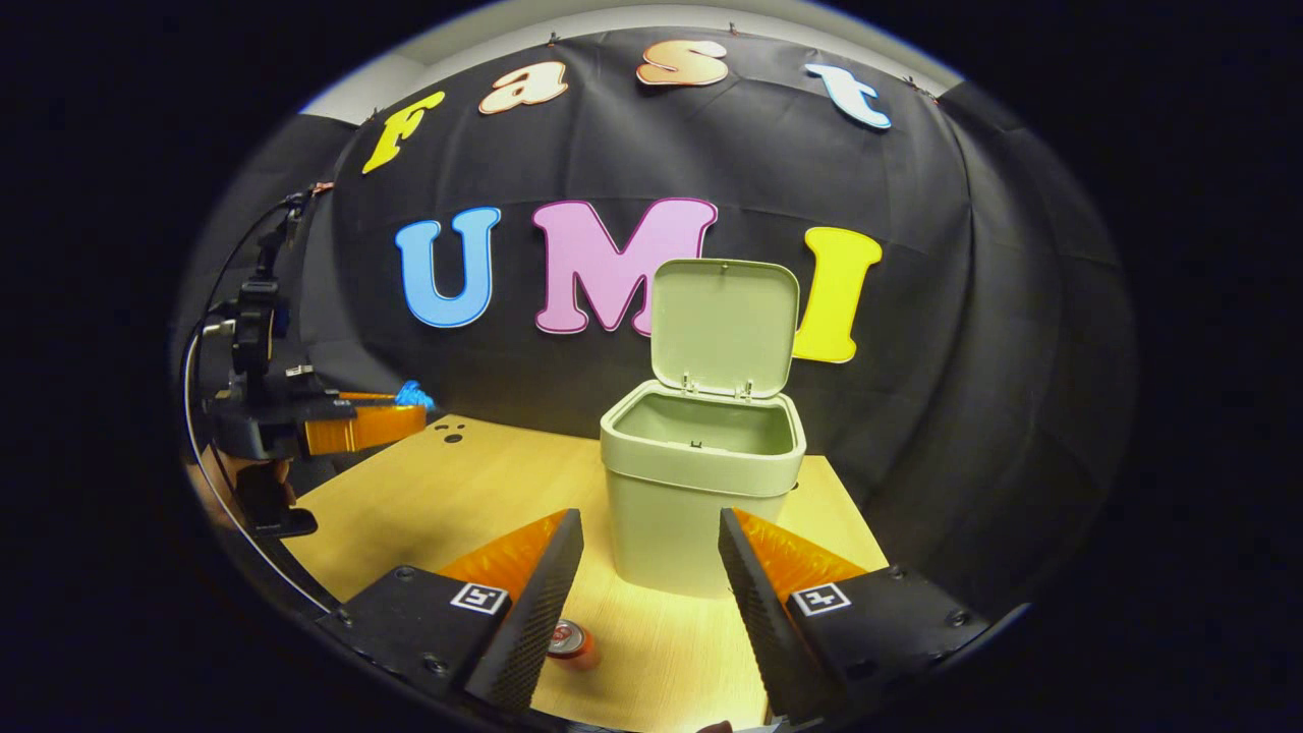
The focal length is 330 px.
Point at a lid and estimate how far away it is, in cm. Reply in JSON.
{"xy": [721, 298], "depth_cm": 41.3}
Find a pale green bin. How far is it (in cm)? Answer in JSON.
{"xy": [703, 436], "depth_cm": 49.7}
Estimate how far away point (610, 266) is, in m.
0.58
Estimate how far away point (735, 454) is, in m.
0.27
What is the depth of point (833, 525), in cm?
48.0
